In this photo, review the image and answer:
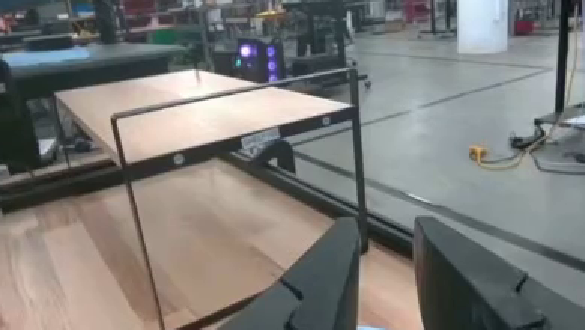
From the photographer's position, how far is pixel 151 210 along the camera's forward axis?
0.654m

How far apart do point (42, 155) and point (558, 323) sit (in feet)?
3.862

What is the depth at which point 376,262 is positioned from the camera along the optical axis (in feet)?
1.533

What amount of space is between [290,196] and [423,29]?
535.4 centimetres

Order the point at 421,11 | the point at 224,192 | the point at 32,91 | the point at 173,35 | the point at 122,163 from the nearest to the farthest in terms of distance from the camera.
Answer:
1. the point at 122,163
2. the point at 224,192
3. the point at 32,91
4. the point at 173,35
5. the point at 421,11

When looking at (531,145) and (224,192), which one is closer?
(224,192)

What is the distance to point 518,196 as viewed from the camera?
249.8 centimetres

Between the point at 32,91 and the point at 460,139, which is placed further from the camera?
the point at 460,139

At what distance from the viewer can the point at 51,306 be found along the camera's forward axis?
465 mm

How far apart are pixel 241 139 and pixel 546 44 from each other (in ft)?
19.730

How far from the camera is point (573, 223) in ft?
7.135

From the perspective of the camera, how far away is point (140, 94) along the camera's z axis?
0.573 metres

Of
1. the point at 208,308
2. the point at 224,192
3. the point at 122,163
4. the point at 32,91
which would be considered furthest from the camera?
the point at 32,91

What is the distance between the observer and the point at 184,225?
23.53 inches

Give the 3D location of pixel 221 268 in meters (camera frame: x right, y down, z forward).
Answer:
(-0.068, 0.102, 0.492)

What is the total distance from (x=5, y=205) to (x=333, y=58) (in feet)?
15.074

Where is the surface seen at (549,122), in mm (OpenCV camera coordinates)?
(1796, -293, 3248)

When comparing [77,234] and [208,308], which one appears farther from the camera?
[77,234]

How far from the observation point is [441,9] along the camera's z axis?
549.2 cm

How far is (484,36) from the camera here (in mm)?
5010

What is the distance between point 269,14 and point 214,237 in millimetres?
4592

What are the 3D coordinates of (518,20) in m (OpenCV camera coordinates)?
(2.655, -1.701, 5.473)

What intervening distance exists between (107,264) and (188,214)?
0.125m
